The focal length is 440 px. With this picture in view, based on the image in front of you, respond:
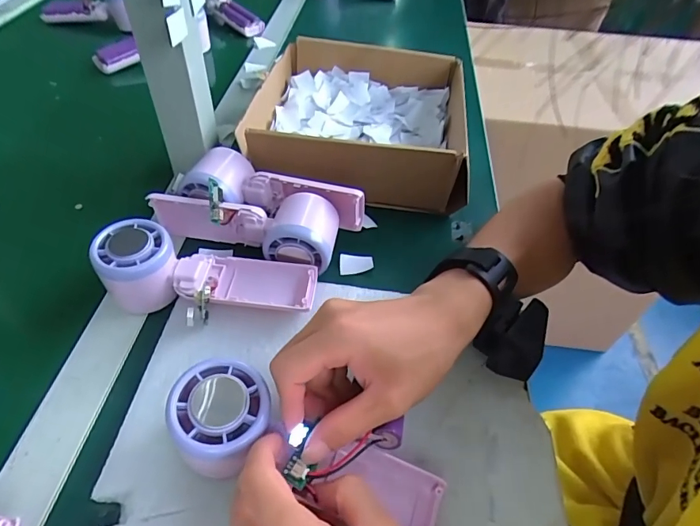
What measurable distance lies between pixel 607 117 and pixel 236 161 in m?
0.908

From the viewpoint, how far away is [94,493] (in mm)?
261

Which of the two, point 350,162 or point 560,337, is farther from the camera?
point 560,337

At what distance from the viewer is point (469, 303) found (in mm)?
286

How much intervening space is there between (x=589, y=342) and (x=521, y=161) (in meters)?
0.649

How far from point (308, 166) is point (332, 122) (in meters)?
0.105

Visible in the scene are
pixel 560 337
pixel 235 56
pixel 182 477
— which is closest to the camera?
pixel 182 477

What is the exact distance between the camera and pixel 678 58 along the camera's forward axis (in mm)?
940

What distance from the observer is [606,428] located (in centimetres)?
43.7

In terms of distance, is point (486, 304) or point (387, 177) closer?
point (486, 304)

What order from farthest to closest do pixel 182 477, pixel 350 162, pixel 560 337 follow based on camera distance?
pixel 560 337 → pixel 350 162 → pixel 182 477

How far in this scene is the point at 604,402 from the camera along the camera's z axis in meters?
1.134

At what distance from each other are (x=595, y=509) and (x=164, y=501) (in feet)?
1.082

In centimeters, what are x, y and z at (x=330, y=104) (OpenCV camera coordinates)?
(-2.4, -18.7, 52.6)

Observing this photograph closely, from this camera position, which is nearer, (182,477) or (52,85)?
(182,477)

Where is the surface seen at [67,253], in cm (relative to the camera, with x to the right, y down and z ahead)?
(-39.8, -1.4, 62.2)

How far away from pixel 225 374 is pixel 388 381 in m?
0.094

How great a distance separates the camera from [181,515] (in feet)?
0.834

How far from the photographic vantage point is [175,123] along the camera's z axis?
416 millimetres

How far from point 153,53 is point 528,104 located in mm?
795

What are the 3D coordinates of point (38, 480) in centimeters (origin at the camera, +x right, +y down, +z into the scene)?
(-19.0, 13.2, 26.9)

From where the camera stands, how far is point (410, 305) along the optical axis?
0.906ft

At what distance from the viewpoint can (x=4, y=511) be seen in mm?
252
